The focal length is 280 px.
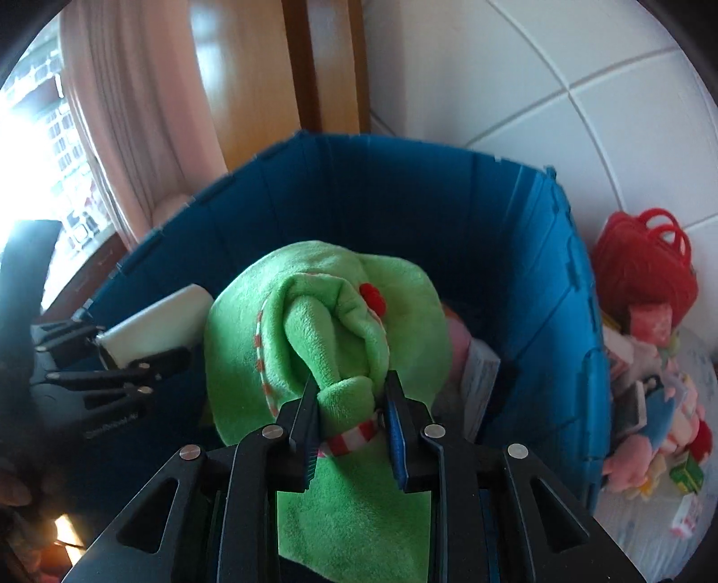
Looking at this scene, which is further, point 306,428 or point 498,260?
point 498,260

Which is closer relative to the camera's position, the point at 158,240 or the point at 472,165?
the point at 158,240

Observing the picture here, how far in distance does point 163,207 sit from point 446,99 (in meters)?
1.137

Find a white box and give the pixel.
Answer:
(483, 381)

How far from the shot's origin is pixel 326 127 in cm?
56.1

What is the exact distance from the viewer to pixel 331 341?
0.358 feet

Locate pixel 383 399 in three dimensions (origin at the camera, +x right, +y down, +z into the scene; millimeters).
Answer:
(11, 36, 103)

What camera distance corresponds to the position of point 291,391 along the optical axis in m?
0.111

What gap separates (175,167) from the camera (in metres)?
0.887

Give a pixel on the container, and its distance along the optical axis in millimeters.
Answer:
(404, 189), 399 millimeters

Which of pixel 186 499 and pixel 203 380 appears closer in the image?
pixel 186 499

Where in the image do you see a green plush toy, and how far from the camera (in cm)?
[323,314], 11.3 cm

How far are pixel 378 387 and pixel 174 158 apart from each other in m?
1.253

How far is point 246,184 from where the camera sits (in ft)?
1.053

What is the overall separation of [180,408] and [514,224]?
1.744 ft

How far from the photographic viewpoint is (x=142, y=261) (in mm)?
224

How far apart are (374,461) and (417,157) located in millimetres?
388

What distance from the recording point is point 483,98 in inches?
16.57

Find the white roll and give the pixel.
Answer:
(157, 323)

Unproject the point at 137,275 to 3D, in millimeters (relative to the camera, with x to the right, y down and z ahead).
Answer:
(-224, -31, 220)

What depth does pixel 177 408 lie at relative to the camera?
28.2cm

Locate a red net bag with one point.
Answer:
(642, 265)
